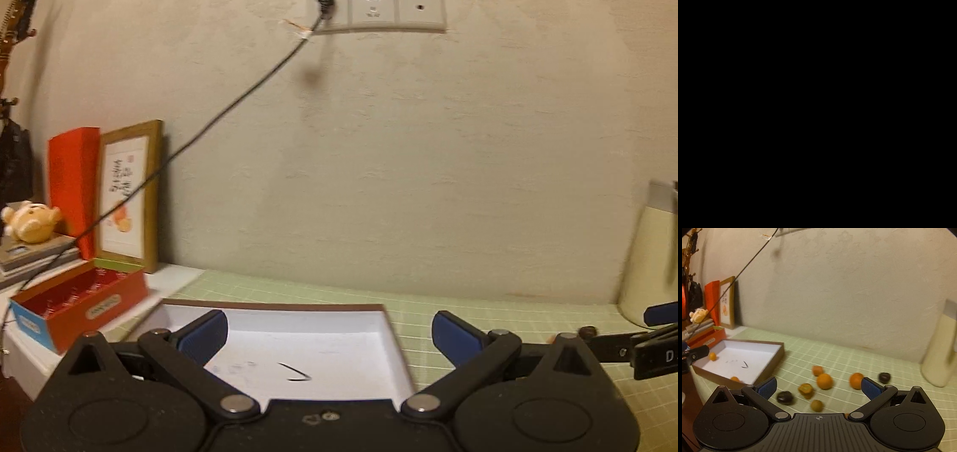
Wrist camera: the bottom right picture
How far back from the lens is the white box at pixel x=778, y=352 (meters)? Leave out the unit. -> 0.390
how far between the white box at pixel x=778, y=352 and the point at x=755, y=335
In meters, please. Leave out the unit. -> 0.285
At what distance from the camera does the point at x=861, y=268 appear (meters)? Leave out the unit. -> 0.363
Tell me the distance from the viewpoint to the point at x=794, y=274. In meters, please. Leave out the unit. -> 0.470
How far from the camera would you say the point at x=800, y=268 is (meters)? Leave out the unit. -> 0.449
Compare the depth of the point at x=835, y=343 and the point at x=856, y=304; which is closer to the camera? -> point at x=856, y=304
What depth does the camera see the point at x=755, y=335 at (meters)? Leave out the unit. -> 0.584
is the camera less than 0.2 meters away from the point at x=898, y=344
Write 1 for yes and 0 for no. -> 0
